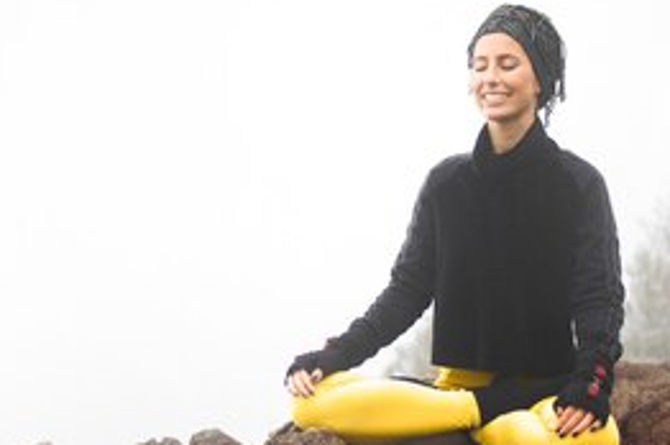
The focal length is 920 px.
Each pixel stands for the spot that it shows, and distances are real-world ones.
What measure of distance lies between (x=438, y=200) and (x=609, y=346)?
3.77 feet

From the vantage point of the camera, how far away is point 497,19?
171 inches

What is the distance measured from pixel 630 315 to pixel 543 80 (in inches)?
714

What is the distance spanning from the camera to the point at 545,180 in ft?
14.5

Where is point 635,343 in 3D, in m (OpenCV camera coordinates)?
(6.56, 2.66, 19.84)

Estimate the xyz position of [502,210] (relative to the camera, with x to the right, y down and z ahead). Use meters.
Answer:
(0.82, -0.05, 4.49)

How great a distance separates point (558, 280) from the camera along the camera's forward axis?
4.42 meters

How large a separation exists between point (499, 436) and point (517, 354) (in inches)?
18.7

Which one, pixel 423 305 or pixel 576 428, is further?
pixel 423 305

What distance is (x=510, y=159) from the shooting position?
4.47 metres

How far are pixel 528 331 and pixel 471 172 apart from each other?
831 mm

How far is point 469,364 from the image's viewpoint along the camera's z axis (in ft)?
15.2

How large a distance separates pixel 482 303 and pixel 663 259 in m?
17.4

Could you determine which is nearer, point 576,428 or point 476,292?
point 576,428

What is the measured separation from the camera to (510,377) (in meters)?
4.54

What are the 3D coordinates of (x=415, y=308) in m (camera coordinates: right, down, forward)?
(0.44, 0.47, 4.95)

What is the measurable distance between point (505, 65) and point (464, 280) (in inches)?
42.3

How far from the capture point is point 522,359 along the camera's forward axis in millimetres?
4492

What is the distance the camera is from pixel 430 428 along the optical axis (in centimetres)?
437

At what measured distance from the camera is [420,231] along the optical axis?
4894 mm
